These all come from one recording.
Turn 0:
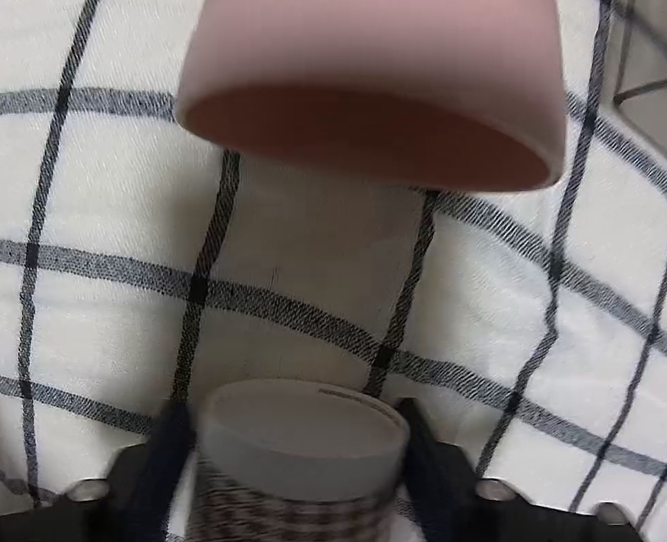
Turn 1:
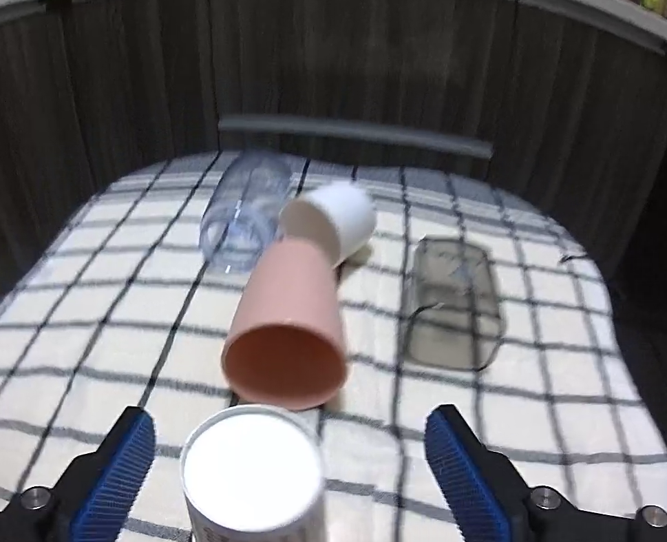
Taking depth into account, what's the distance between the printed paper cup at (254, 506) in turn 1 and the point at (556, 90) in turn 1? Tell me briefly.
89.8 cm or so.
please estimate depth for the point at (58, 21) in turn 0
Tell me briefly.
The depth is 11.1 cm.
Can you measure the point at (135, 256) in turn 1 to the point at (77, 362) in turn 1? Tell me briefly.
Best guess: 13.4 cm.
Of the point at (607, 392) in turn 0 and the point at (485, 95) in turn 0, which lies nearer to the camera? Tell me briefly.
The point at (485, 95) in turn 0.
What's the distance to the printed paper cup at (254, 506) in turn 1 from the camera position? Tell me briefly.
12.2 cm or so.
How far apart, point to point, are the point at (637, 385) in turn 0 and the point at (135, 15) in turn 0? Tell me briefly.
Approximately 23.7 cm.
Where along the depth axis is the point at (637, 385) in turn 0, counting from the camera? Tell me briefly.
Roughly 14.1 cm.
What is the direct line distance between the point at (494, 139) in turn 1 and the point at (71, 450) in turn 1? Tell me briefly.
Roughly 88.6 cm in a straight line.
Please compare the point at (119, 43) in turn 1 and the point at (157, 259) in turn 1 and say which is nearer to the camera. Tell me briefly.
The point at (157, 259) in turn 1, by the look of it.
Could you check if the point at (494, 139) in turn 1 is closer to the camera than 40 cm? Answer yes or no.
no
